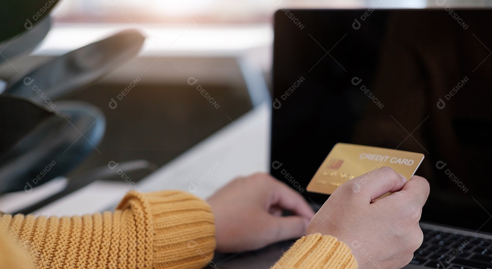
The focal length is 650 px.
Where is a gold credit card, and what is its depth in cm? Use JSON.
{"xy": [360, 164], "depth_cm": 52.5}
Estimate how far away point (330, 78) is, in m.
0.614
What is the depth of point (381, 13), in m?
0.584
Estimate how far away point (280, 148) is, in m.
0.645
